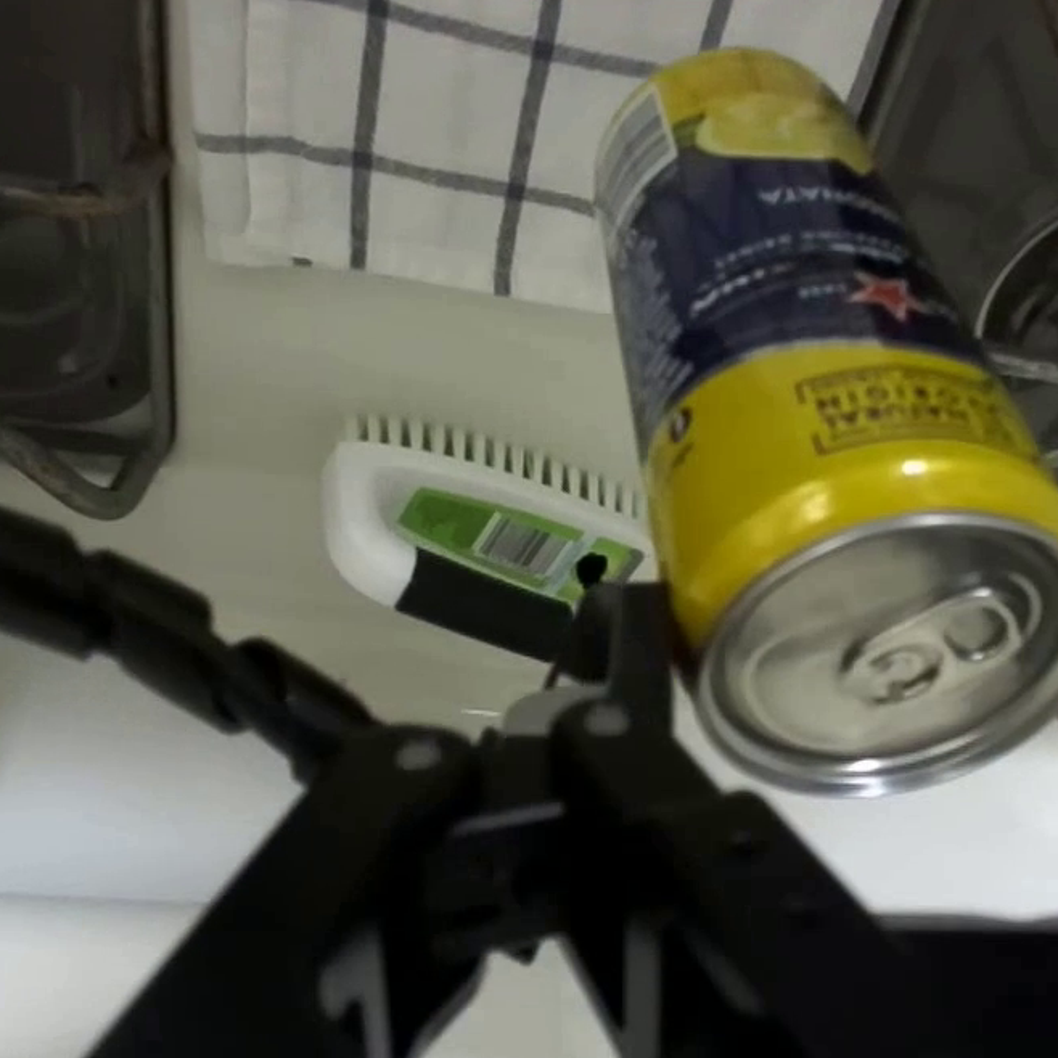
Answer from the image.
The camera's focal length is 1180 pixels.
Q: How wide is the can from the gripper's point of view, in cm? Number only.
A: 4.8
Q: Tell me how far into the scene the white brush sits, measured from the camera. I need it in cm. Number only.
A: 35.6
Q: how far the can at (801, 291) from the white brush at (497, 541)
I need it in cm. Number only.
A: 21.2
